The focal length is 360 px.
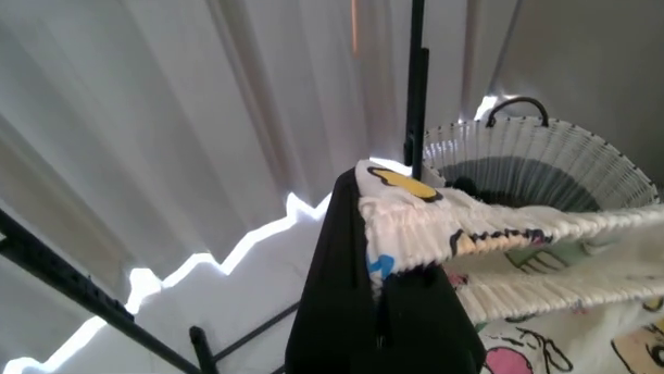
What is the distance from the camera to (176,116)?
0.924 m

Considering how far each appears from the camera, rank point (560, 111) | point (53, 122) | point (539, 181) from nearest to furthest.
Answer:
1. point (53, 122)
2. point (539, 181)
3. point (560, 111)

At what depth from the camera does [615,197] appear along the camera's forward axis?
846 millimetres

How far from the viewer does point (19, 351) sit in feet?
3.572

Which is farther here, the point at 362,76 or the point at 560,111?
the point at 560,111

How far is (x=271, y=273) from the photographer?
4.037 feet

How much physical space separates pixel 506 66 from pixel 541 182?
2.618 feet

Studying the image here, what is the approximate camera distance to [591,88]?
1349mm

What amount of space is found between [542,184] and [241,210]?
37.79 inches

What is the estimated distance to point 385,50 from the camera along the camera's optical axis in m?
1.159

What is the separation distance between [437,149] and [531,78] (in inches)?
33.71

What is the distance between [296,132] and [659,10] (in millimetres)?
1195

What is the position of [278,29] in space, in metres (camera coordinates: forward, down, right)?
(0.916, -0.406, -0.138)

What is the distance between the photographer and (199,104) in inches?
36.54

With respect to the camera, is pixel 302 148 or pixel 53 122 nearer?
pixel 53 122

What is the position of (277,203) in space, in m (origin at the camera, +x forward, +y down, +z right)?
(1.322, 0.063, -0.203)

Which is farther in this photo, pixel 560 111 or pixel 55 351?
pixel 560 111

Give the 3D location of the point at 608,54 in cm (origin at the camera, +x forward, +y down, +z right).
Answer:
(126.2, -47.3, 98.8)

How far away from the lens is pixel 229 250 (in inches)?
50.71

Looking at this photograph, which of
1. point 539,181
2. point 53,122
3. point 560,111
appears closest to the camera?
point 53,122

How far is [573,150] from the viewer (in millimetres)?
913

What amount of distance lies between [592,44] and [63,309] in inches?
79.39

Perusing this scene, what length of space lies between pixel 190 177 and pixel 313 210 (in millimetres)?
502
